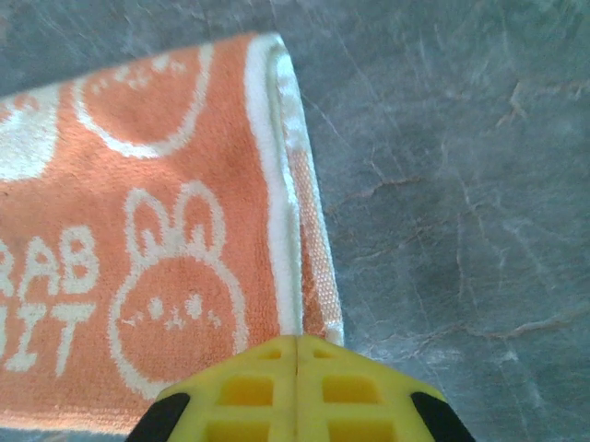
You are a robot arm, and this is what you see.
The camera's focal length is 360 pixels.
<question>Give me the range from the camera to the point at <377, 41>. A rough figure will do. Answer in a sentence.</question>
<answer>From the viewpoint of this photo, the point at <377, 41> is 11 cm away.</answer>
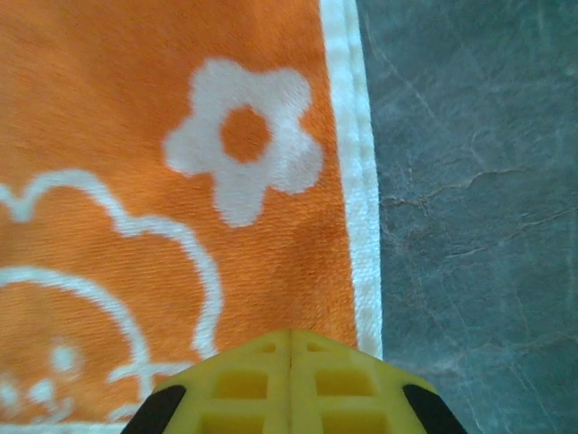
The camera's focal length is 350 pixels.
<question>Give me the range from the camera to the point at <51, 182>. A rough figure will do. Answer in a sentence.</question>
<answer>From the viewpoint of this photo, the point at <51, 182> is 12 cm away.</answer>
